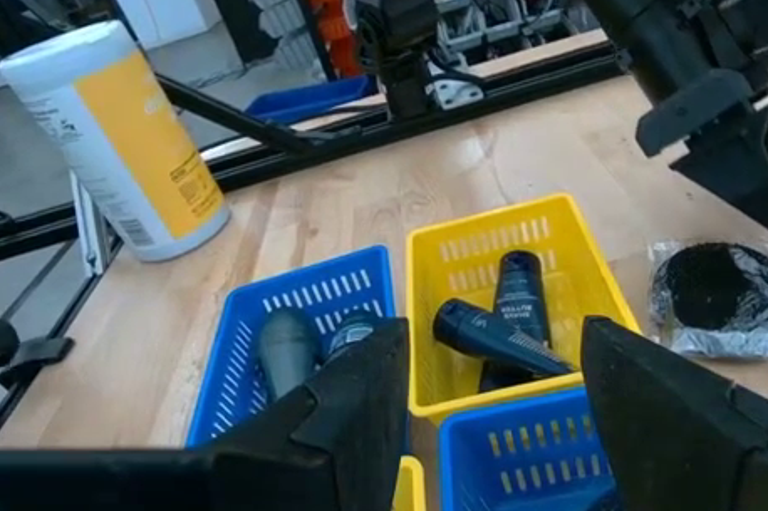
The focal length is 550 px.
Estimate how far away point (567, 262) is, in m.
0.359
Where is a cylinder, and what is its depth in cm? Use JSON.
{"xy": [79, 77], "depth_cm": 44.7}
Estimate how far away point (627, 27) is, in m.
0.325
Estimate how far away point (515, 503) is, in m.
0.253
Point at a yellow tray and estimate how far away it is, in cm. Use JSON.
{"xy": [456, 248], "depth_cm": 36.9}
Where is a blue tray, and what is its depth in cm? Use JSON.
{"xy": [341, 285], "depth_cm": 37.0}
